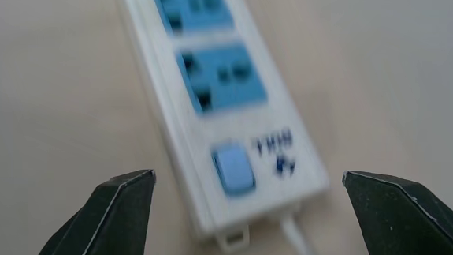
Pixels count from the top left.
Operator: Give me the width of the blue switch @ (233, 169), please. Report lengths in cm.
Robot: 1.5 centimeters
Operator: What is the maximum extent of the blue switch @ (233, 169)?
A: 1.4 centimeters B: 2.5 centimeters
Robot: B
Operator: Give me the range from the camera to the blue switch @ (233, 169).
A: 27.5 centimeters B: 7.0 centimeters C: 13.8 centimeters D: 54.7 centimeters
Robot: C
